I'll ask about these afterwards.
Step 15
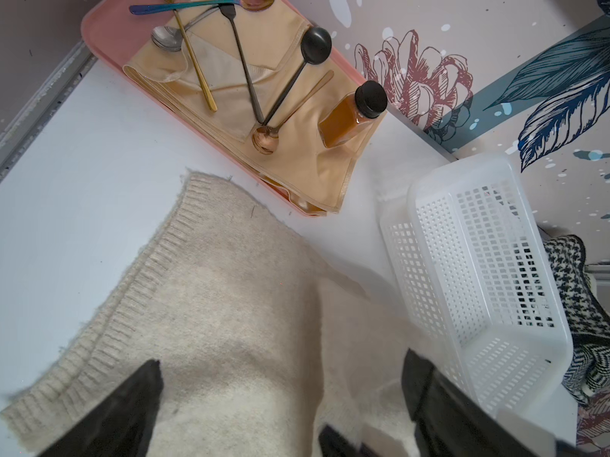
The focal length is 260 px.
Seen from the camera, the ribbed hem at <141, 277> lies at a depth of 28.6 centimeters.
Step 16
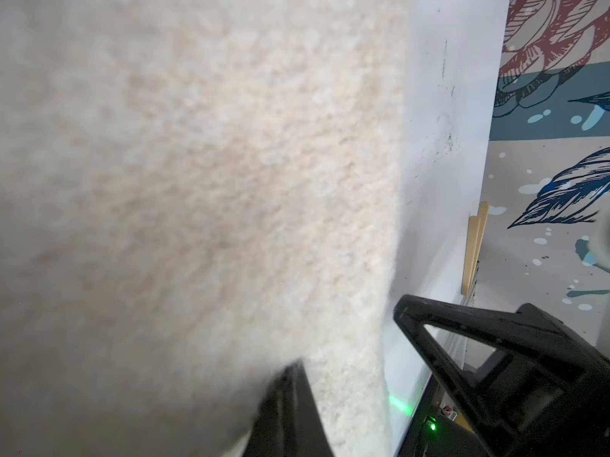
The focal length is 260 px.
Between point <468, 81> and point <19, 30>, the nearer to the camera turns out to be point <19, 30>.
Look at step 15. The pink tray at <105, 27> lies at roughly 29.1 centimeters from the camera.
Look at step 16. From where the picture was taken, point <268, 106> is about 6.1 centimeters away.
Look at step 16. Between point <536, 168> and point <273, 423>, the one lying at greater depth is point <536, 168>.
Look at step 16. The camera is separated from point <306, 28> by 6.2 centimeters.
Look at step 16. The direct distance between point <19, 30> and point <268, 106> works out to 4.3 centimeters.
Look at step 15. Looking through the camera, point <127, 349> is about 27.2 centimeters away.
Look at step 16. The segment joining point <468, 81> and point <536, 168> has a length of 28.4 centimeters.
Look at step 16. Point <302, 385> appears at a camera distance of 7.7 centimeters.
